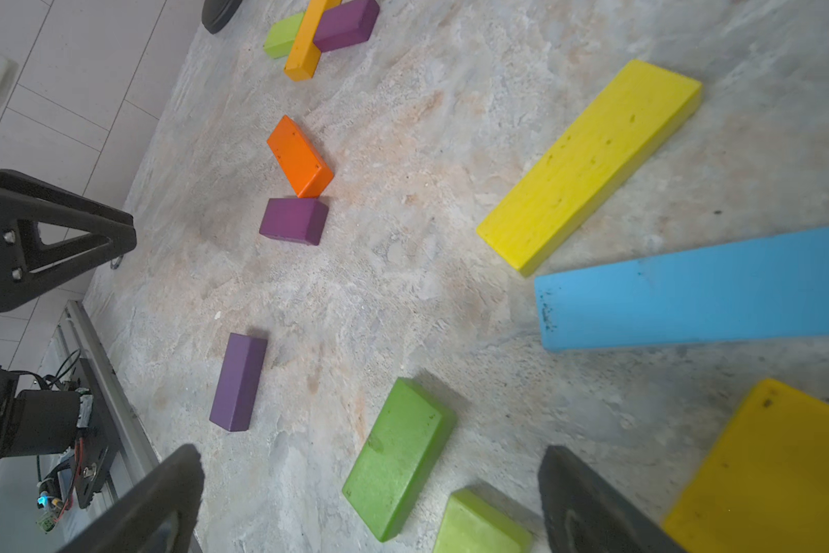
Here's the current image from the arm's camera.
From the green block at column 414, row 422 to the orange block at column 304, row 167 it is 18.9cm.
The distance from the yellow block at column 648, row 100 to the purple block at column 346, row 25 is 23.5cm.
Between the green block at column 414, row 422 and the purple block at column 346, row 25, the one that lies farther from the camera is the purple block.
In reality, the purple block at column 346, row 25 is 3.7cm wide.
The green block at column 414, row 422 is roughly 3.3cm across.
